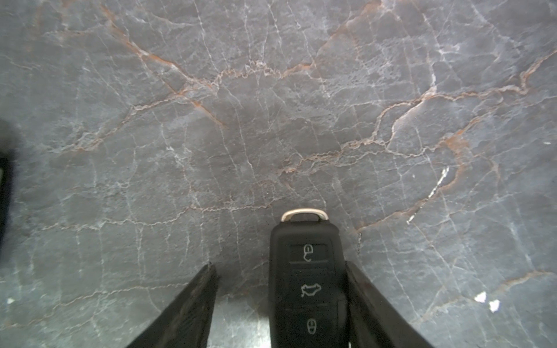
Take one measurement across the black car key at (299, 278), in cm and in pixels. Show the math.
Physical size ≈ 3.1 cm
Edge pixels: (269, 278), (346, 278)
Size in the image = 346 − 269 = 77 px
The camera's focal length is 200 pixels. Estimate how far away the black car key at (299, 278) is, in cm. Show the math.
Depth = focal length × physical size ÷ size in the image = 200 × 3.1 ÷ 77 = 8.1 cm
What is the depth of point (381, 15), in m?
0.100
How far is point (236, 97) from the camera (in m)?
0.098
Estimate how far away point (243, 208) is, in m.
0.095
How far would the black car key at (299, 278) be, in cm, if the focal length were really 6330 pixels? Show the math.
Depth = focal length × physical size ÷ size in the image = 6330 × 3.1 ÷ 77 = 254.8 cm
